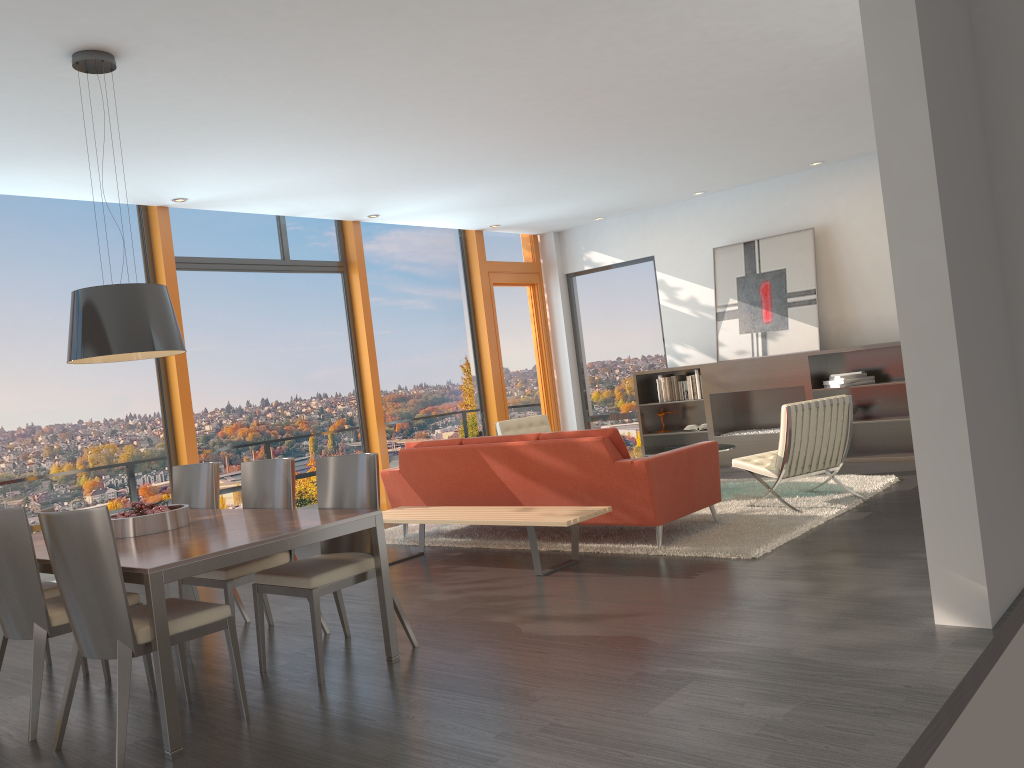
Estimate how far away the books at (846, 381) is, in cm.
915.8
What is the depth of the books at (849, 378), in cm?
915.8
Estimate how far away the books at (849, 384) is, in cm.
915.7
